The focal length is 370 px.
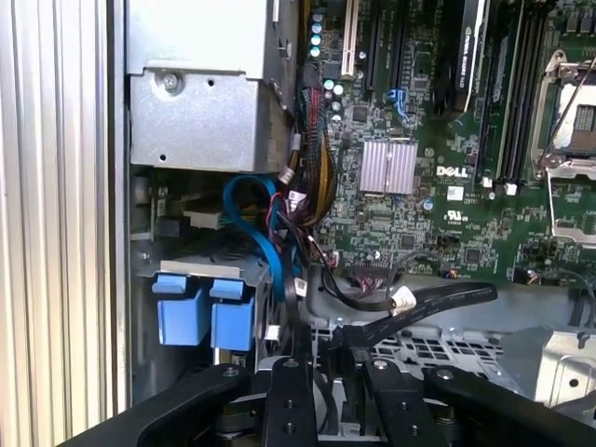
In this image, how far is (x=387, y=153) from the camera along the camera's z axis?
0.304 meters

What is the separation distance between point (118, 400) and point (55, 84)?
303 mm

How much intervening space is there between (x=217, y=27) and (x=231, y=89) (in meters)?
0.028

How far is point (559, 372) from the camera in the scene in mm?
248

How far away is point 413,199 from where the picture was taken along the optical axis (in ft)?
1.039

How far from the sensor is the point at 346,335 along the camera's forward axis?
0.149 m

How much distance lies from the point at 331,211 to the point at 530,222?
17.1cm

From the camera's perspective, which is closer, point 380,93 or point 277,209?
point 277,209

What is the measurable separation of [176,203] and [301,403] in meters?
0.165

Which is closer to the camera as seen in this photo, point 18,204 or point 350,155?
point 350,155

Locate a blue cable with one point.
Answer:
(263, 239)

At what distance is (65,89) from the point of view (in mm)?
346

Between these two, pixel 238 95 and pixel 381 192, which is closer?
pixel 238 95

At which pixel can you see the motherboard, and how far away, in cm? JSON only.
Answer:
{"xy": [410, 122], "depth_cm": 30.5}

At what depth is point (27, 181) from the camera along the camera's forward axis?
363mm

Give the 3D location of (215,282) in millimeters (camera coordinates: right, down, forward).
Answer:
(-45, 30, 199)

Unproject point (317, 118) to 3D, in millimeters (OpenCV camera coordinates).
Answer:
(12, -71, 241)

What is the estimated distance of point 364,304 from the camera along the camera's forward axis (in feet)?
1.004

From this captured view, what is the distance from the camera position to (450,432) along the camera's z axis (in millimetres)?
100
